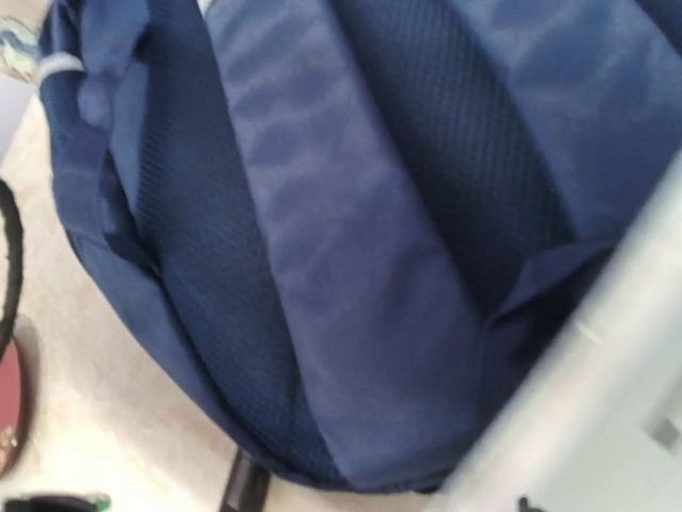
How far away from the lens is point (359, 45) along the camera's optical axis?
211 mm

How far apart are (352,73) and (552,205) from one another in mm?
90

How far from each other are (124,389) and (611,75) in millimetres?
356

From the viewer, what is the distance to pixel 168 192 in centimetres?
24.3

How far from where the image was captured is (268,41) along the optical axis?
22.1 cm

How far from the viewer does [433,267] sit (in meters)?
0.174

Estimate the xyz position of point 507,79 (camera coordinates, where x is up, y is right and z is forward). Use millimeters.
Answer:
(62, 60, 180)

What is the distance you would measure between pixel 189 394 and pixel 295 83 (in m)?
0.137

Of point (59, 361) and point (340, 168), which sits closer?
point (340, 168)

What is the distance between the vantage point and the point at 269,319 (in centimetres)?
21.3

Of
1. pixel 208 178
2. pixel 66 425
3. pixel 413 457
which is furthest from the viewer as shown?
pixel 66 425

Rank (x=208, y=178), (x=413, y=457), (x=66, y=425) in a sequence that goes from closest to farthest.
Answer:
1. (x=413, y=457)
2. (x=208, y=178)
3. (x=66, y=425)

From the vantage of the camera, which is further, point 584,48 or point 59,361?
point 59,361

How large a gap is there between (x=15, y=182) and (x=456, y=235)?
0.560 meters

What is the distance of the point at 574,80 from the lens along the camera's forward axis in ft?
0.557

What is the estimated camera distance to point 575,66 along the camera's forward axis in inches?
6.72

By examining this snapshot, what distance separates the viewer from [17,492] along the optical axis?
413mm

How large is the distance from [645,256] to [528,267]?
0.119ft

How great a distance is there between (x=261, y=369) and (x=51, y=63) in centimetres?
23.7

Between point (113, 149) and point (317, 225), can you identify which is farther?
point (113, 149)

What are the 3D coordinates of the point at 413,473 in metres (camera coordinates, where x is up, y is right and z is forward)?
(-0.070, 0.025, 0.168)

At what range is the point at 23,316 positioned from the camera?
47.3 centimetres

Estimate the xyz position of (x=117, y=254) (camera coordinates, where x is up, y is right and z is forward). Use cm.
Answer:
(0.1, -10.4, 24.9)
